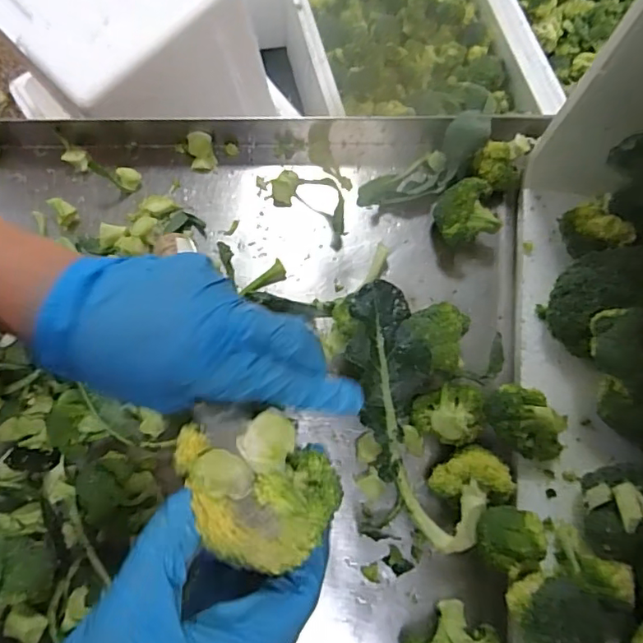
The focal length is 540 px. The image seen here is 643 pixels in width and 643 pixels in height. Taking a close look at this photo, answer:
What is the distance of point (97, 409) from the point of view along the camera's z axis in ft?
1.24

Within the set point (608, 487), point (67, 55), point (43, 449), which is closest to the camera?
point (608, 487)

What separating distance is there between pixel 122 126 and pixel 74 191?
0.240 ft

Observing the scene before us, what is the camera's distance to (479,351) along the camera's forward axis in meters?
0.46

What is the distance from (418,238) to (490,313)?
3.45 inches

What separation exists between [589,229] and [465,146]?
0.409ft

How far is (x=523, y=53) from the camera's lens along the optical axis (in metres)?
1.09

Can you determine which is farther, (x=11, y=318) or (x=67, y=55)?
(x=67, y=55)

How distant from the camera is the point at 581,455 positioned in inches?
15.94

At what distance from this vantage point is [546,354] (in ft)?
1.39

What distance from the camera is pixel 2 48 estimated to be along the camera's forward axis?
1428 millimetres

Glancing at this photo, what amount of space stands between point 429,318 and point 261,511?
0.24 meters

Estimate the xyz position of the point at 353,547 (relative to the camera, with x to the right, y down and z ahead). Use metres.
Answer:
(0.023, 0.163, 0.406)

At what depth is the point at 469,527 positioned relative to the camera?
1.238 ft

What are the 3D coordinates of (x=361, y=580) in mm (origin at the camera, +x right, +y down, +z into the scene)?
(27, 183, 400)

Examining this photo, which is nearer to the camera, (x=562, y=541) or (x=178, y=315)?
(x=178, y=315)

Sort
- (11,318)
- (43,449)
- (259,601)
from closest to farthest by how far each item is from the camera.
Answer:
(259,601), (11,318), (43,449)

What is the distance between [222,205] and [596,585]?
0.39m

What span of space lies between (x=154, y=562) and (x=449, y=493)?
243 millimetres

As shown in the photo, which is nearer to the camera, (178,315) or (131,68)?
(178,315)

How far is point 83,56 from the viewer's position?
24.64 inches

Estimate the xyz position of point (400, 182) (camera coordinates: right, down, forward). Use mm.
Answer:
(71, -128, 486)
